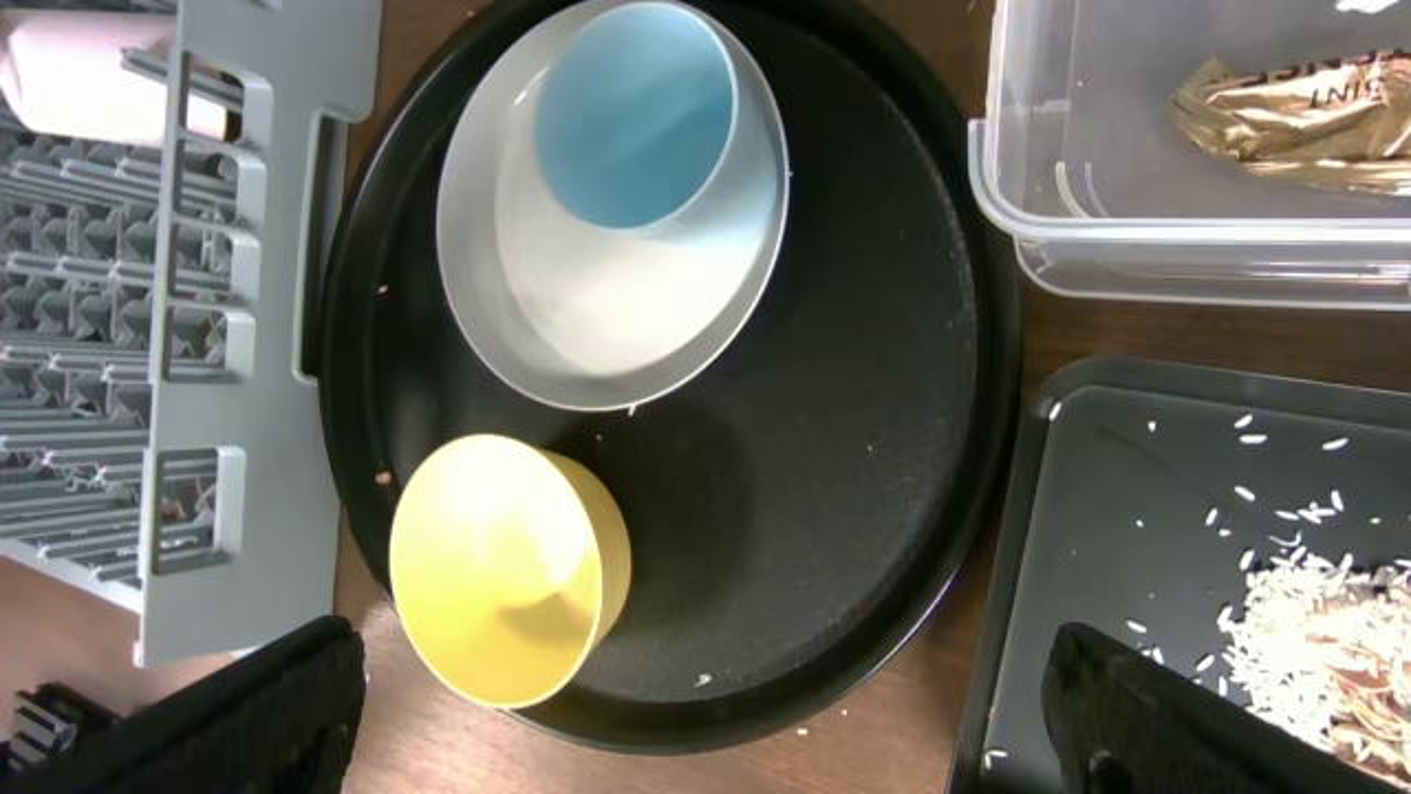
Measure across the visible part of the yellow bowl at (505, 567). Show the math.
Real size ≈ 12.1 cm
Edges: (446, 685), (561, 454)
Apparent size = sqrt((561 - 446)^2 + (685 - 454)^2) = 258 px
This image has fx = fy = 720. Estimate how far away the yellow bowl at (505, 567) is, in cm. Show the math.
Distance from the camera = focal length * real size / apparent size = 720 * 12.1 / 258 = 33.8 cm
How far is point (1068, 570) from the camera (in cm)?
26.5
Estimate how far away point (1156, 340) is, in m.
0.254
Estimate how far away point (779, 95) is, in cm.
31.2
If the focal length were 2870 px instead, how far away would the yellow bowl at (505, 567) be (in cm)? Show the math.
Distance from the camera = focal length * real size / apparent size = 2870 * 12.1 / 258 = 134.6 cm
